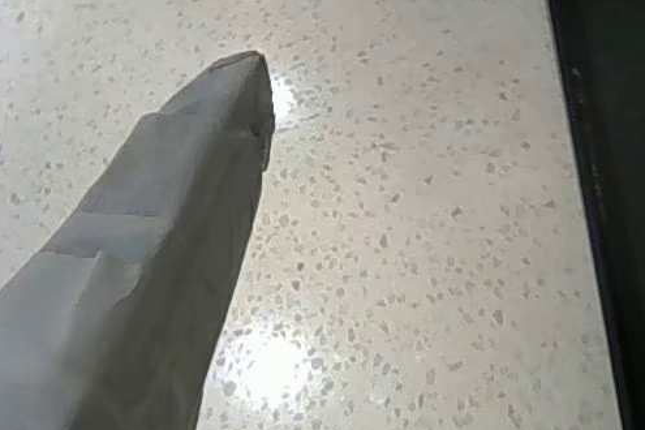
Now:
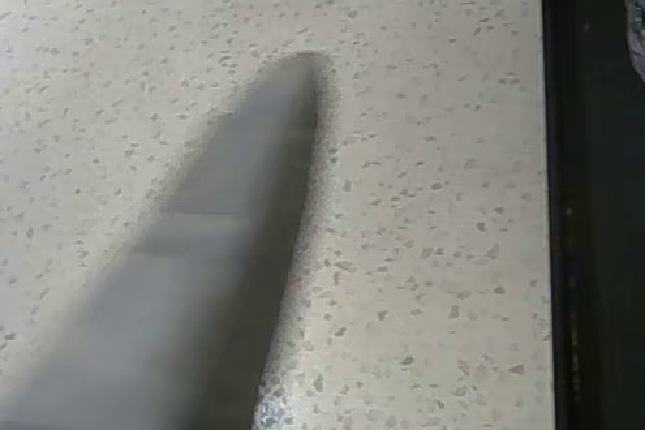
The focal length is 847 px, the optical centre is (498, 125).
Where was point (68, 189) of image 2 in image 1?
[131, 121]
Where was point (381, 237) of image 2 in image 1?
[417, 119]
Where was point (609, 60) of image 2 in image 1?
out of view
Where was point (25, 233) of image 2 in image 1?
[100, 163]
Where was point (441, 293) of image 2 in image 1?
[476, 156]
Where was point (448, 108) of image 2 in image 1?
[459, 4]
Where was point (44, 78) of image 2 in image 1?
[88, 31]
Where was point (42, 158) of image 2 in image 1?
[101, 99]
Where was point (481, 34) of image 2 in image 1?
out of view
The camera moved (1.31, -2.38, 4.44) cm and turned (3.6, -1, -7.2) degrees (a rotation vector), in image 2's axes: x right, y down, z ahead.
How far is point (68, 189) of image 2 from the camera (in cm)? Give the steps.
Same point in image 1: (131, 121)
Lens distortion: small
Without the rotation = (131, 121) rotated by (-3.6, 1, 7.2) degrees = (148, 129)
Parallax in x = 148 - 68 = 80 px
Pixels from centre = 148 - 498 = -350 px
Depth = (focal length * move right - pixels from centre * move ahead) / parallax = (847 * 1.31 - (-350) * 4.44) / 80 = (1109.57 - (-1554)) / 80 = 2663.57 / 80 = 33.3 cm
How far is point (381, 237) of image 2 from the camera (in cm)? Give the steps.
Same point in image 1: (417, 119)
Lens distortion: small
Without the rotation = (417, 119) rotated by (-3.6, 1, 7.2) degrees = (430, 163)
Parallax in y = 163 - 237 = -74 px
Pixels from centre = 163 - 125 = 38 px
Depth = (focal length * move down - pixels from centre * move ahead) / parallax = (847 * (-2.38) - 38 * 4.44) / (-74) = (-2015.86 - 168.72) / (-74) = -2184.58 / (-74) = 29.5 cm
